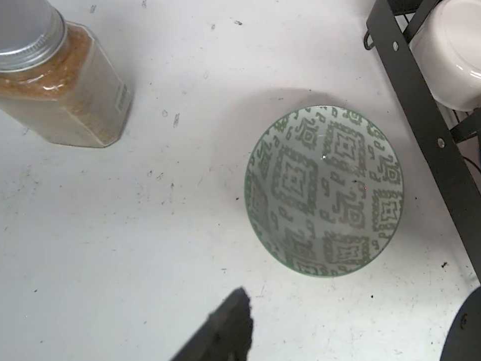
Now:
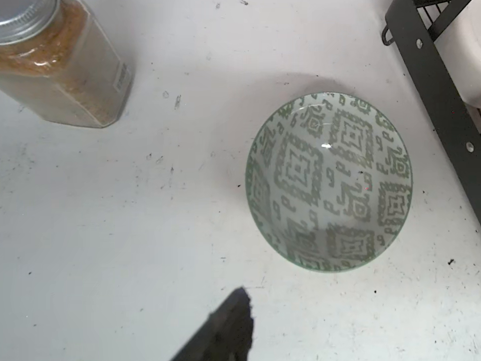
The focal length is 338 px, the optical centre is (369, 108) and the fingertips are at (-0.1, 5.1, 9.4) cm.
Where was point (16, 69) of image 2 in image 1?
[26, 94]
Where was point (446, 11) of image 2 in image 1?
[417, 15]
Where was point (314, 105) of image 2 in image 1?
[307, 119]
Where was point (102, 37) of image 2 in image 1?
[105, 61]
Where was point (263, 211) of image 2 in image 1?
[262, 222]
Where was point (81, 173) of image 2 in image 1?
[84, 193]
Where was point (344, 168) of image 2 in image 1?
[338, 178]
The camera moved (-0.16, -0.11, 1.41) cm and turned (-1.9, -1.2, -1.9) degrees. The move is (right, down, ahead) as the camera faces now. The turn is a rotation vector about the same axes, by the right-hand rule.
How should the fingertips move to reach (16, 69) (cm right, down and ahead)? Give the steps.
In image 1: (26, 94)
Lens distortion: small
Corrected for the turn = (26, 94) rotated by (1.9, 1.2, 1.9) degrees = (40, 72)
Shift in x = 40 - 16 = 24 px
Pixels from centre = 40 - 369 = -329 px
Depth = (focal length * move right - pixels from centre * move ahead) / shift = (338 * (-0.16) - (-329) * 1.41) / 24 = (-54.08 - (-463.89)) / 24 = 409.81 / 24 = 17.1 cm
Right of the camera = (x - centre x) * depth / focal length = (16 - 369) * 17.1 / 338 = -17.9 cm
Down from the camera = (y - centre y) * depth / focal length = (69 - 108) * 17.1 / 338 = -2.0 cm
From the fingertips = (right, down, depth) - fingertips = (-17.9, -2.0, 17.1) - (-0.1, 5.1, 9.4) = (-17.8, -7.1, 7.7) cm
Would the fingertips close on that exact spot? no
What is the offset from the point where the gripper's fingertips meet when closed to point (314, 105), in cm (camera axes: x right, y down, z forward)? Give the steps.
In image 1: (307, 119)
Lens distortion: small
Corrected for the turn = (307, 119) rotated by (1.9, 1.2, 1.9) degrees = (314, 106)
Shift in y = 106 - 105 = 1 px, too small to triangulate
Estimated depth: about 26.0 cm
Right of the camera = (x - centre x) * depth / focal length = (314 - 369) * 26.0 / 338 = -4.2 cm
Down from the camera = (y - centre y) * depth / focal length = (105 - 108) * 26.0 / 338 = -0.2 cm
From the fingertips = (right, down, depth) - fingertips = (-4.2, -0.2, 26.0) - (-0.1, 5.1, 9.4) = (-4.1, -5.3, 16.6) cm
Would the fingertips close on that exact spot? no
